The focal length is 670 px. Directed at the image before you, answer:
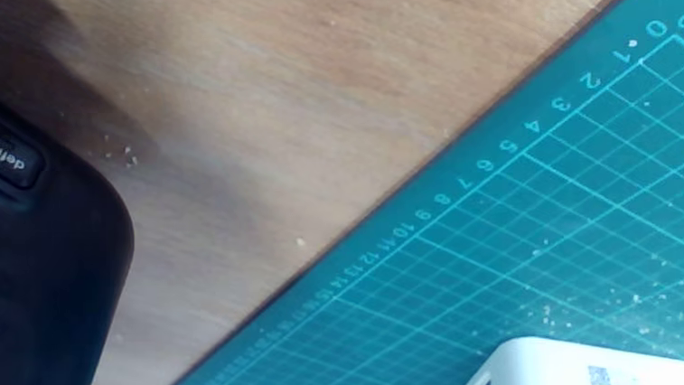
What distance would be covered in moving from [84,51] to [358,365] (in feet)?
0.851

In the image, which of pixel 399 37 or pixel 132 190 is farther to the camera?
pixel 132 190

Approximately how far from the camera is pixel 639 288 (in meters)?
0.339

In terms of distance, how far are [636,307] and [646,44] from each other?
174 millimetres

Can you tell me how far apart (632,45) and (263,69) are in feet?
0.437

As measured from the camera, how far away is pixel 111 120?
283mm

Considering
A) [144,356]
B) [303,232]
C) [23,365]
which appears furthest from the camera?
[144,356]

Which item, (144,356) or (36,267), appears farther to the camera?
(144,356)

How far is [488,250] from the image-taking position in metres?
0.325

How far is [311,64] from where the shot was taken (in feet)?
0.824

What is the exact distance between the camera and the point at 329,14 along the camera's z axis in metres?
0.234

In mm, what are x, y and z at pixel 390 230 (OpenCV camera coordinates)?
(23, 18, 320)

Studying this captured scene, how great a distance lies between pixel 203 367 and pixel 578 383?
0.777 ft

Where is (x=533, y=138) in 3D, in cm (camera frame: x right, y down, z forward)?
(7.7, -2.2, 26.8)

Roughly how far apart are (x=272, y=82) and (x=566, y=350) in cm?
23.9

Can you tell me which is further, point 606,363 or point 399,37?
point 606,363

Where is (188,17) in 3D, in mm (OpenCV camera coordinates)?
(-54, -61, 241)

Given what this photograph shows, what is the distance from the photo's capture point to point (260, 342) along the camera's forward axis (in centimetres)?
41.1

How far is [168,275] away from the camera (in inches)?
14.44

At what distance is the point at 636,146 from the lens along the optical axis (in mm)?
266

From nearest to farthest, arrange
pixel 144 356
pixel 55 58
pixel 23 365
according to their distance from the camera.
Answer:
pixel 23 365 < pixel 55 58 < pixel 144 356

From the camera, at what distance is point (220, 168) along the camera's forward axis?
299 millimetres

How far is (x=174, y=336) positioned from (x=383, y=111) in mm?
231
